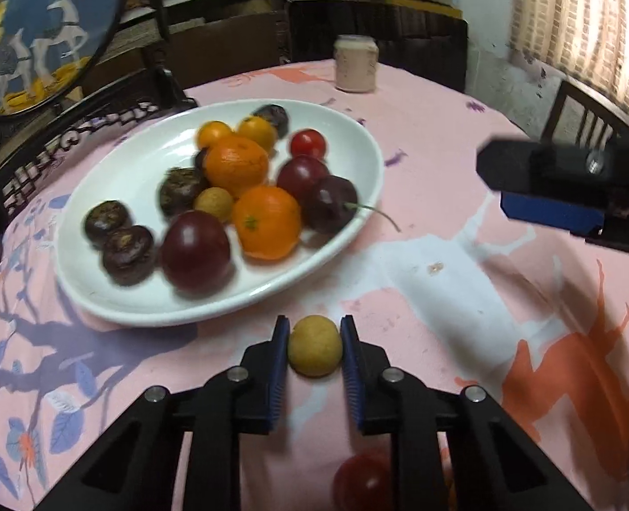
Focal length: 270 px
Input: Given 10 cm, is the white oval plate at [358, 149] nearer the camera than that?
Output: No.
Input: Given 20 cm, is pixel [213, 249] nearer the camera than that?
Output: Yes.
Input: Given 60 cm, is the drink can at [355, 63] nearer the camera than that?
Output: Yes.
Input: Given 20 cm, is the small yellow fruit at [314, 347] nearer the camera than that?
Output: Yes.
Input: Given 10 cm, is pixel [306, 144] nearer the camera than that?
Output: No.
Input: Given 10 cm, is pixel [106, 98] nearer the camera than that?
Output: No.
